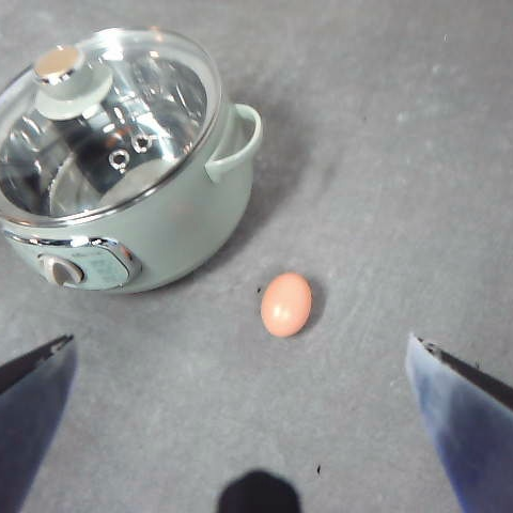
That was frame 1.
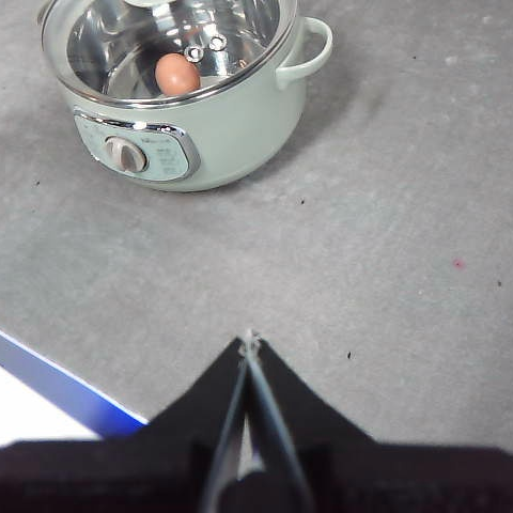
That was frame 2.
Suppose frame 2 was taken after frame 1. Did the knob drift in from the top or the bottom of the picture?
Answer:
The bottom.
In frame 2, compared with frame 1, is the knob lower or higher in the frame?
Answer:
Higher.
